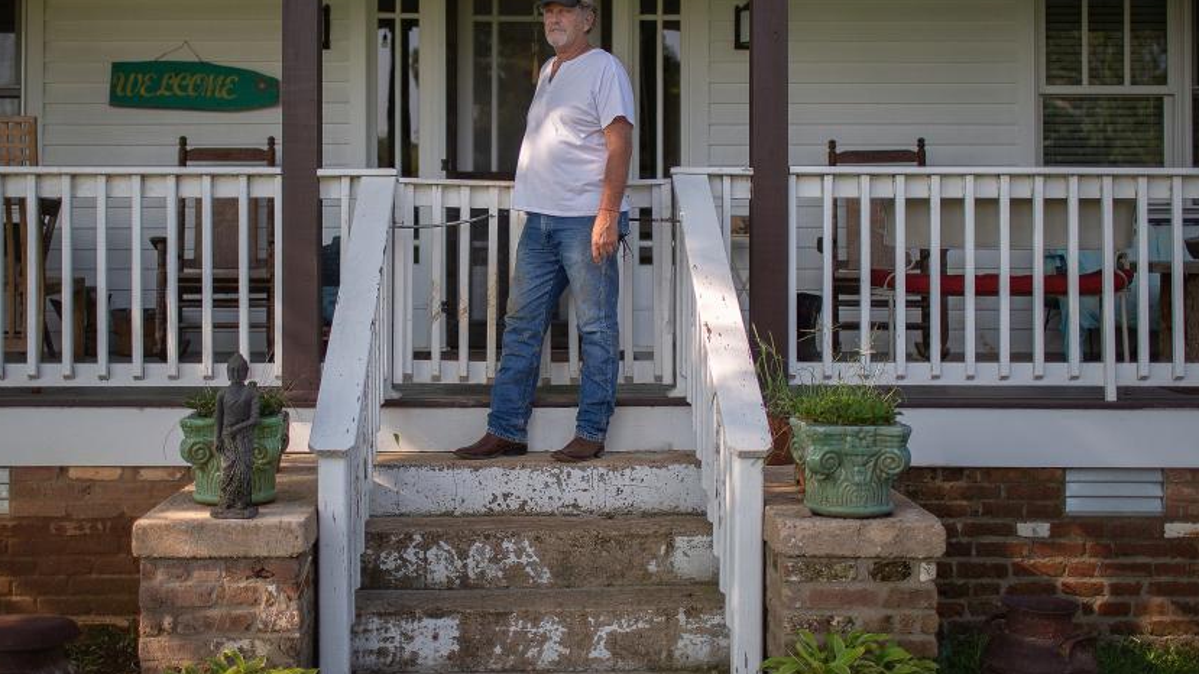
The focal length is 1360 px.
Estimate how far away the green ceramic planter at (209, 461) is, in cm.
417.2
